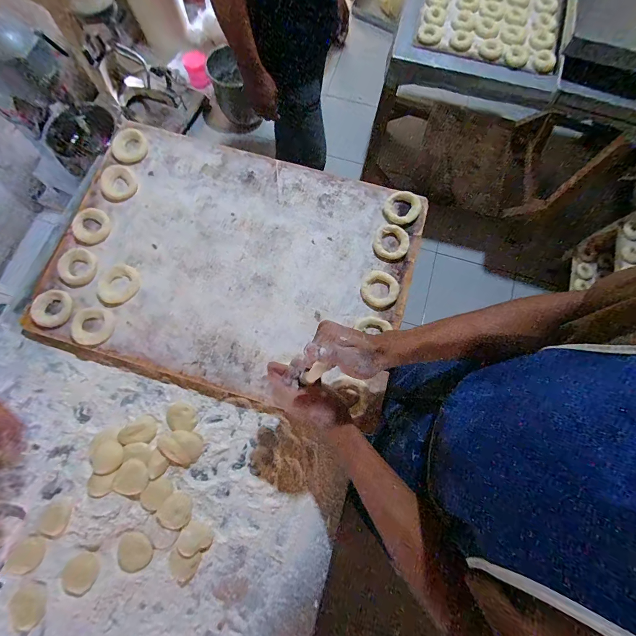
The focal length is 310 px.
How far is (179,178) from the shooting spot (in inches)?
22.79

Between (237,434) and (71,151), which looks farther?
(71,151)

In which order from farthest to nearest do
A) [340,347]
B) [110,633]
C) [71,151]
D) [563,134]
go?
[71,151], [563,134], [110,633], [340,347]

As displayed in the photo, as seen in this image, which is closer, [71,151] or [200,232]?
[200,232]

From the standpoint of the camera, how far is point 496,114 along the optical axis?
41.78 inches

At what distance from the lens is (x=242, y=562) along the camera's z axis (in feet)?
1.465

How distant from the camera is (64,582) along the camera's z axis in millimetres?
432

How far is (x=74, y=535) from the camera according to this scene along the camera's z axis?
0.445 metres

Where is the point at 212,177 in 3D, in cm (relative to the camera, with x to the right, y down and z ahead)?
(-19.5, -25.9, 57.8)

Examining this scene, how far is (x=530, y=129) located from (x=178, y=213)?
4.000ft

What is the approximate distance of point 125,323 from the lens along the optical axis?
20.06 inches

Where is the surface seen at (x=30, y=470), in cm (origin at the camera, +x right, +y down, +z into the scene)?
(-43.8, 23.3, 47.8)

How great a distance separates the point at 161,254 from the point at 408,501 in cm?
53.3

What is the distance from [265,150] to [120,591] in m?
1.859

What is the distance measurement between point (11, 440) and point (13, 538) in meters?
0.148

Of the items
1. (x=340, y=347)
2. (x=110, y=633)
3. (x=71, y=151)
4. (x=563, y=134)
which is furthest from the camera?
(x=71, y=151)

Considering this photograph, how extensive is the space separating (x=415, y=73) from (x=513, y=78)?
11.18 inches

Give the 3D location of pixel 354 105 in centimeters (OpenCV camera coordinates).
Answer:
(21.5, -125.6, 185.5)

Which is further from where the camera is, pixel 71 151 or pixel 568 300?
pixel 71 151

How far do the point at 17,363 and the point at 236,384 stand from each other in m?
0.363

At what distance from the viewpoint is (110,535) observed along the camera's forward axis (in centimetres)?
44.4

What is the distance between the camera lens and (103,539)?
17.44 inches

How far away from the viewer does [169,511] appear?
1.480ft
